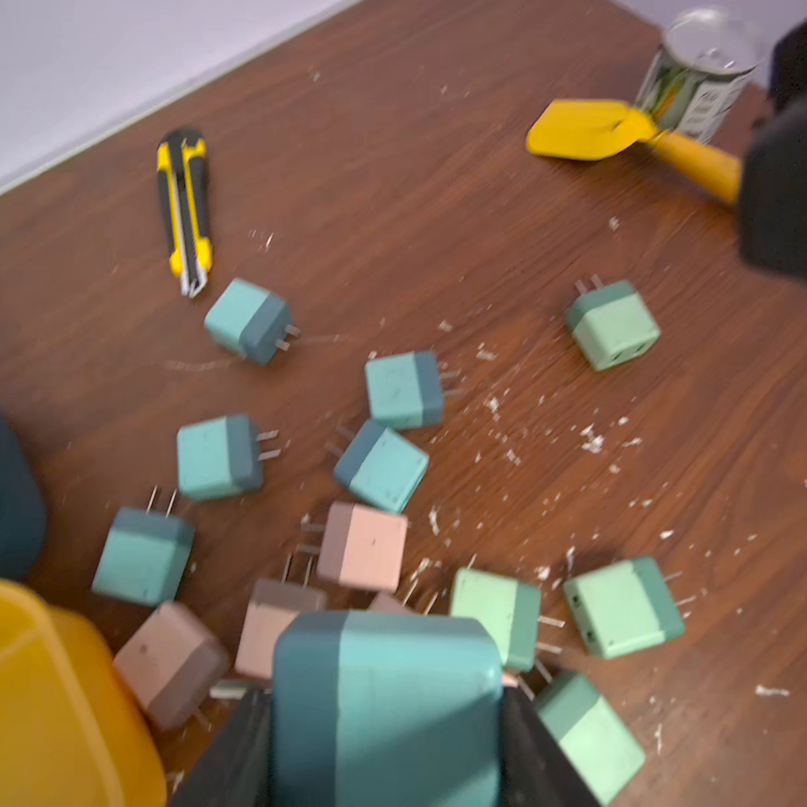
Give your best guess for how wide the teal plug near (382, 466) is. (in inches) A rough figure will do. ~2 in
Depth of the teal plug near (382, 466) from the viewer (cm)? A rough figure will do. ~27 cm
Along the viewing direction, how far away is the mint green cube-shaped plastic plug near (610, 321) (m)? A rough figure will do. ~0.30 m
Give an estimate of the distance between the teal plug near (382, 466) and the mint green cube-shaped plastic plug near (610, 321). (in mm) ~180 mm
